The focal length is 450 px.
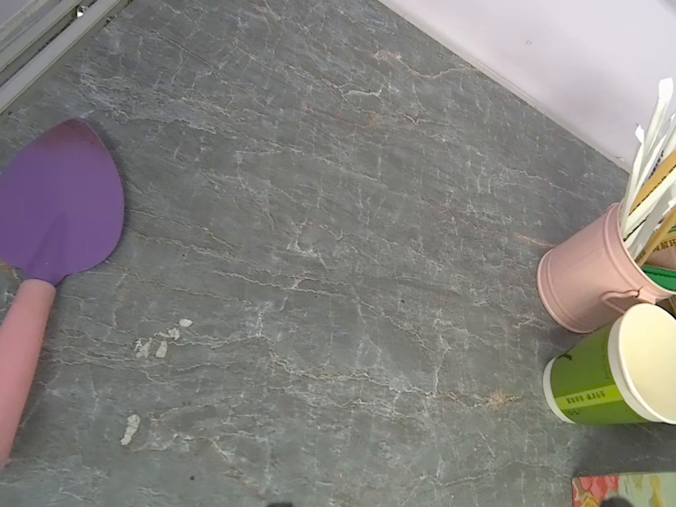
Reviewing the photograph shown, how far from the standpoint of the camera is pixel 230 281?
36.4 cm

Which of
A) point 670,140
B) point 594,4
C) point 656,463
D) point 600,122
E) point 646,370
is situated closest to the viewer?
point 646,370

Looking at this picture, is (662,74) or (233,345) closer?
(233,345)

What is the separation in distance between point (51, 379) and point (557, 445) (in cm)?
38.1

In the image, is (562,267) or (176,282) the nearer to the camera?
(176,282)

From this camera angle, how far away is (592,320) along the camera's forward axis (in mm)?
395

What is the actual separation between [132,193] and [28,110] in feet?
0.281

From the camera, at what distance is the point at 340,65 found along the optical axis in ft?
1.581

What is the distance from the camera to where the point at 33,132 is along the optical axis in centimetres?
37.4

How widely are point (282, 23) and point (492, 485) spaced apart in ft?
1.479

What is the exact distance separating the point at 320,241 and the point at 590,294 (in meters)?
0.248

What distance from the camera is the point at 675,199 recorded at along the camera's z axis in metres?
0.341

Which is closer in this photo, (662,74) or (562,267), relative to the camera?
(562,267)

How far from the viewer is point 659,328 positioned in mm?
316

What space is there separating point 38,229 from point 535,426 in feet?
1.308

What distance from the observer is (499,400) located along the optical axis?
37.7cm

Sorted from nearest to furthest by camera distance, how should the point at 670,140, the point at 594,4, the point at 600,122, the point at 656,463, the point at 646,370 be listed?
1. the point at 646,370
2. the point at 670,140
3. the point at 656,463
4. the point at 594,4
5. the point at 600,122

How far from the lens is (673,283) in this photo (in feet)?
1.119

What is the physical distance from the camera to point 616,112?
1.776 feet

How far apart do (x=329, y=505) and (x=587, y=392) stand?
0.215m

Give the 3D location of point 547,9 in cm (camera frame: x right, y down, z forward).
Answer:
(24.3, -26.6, 49.4)

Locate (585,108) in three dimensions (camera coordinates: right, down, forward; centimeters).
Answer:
(32.9, -18.2, 55.2)

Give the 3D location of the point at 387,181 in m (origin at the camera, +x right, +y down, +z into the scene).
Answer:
(0.051, -0.065, 0.440)
